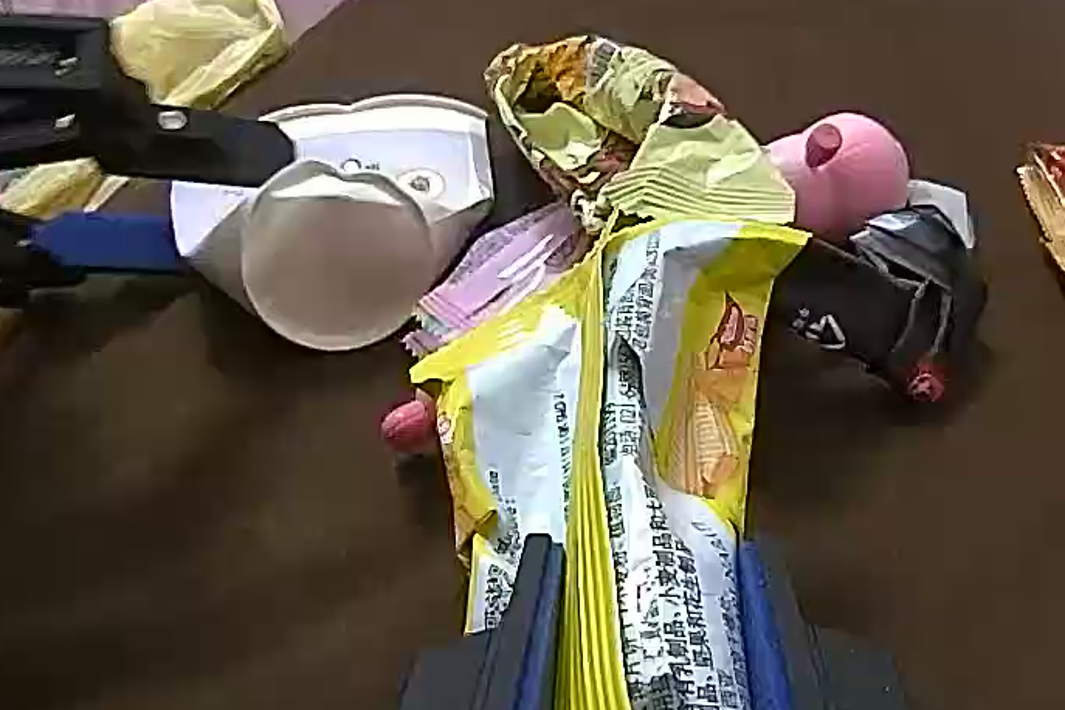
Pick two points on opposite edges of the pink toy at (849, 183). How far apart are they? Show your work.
Physical size ≈ 2.7 cm
Edges: (821, 120), (866, 220)
Size in the image = √((866 − 821)² + (220 − 120)²) = 110 px
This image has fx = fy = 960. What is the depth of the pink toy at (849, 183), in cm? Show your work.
Depth = focal length × physical size ÷ size in the image = 960 × 2.7 ÷ 110 = 23.6 cm
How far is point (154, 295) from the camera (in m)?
0.269
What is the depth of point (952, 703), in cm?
15.5
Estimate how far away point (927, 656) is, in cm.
16.3
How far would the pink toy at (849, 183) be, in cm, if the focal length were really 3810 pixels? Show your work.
Depth = focal length × physical size ÷ size in the image = 3810 × 2.7 ÷ 110 = 93.5 cm
